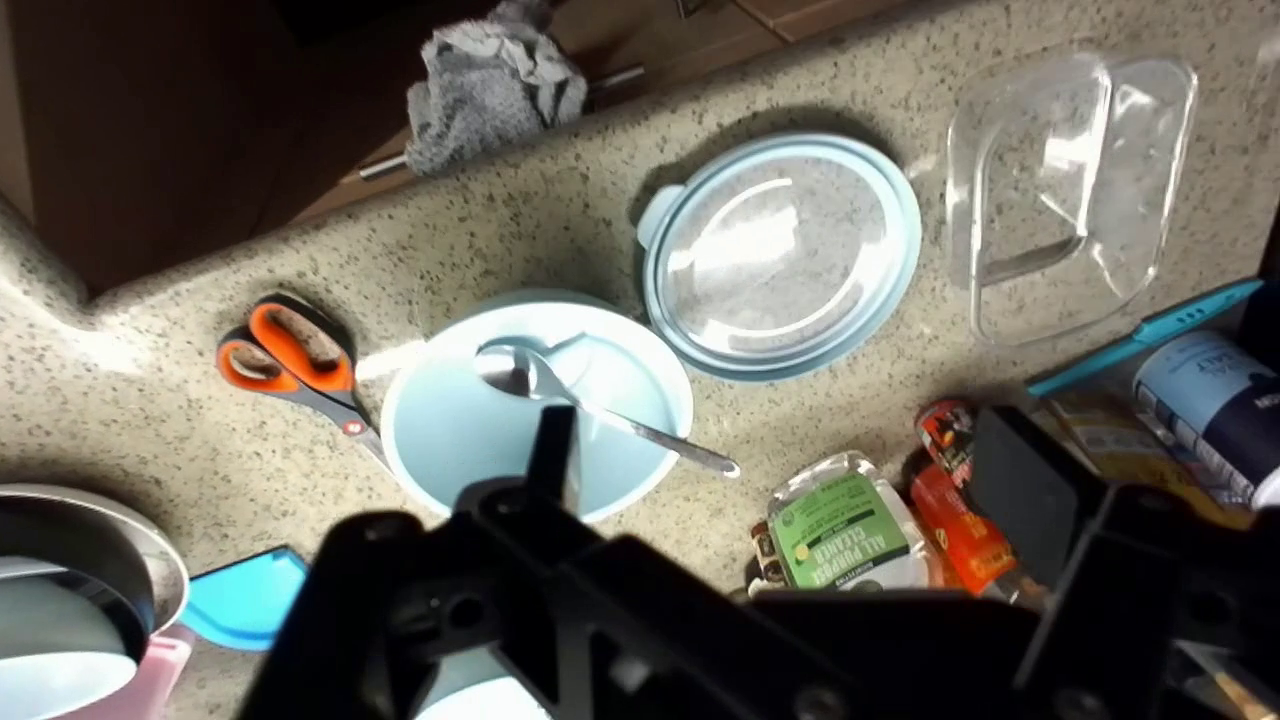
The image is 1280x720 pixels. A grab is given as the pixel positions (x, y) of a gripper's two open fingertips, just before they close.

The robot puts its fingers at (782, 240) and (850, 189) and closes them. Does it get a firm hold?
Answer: No

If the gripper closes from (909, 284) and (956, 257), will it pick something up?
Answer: No

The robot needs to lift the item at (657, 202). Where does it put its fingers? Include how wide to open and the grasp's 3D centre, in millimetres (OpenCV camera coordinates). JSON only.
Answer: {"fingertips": [[868, 204], [918, 171]], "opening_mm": 36, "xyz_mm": [159, -112, 471]}

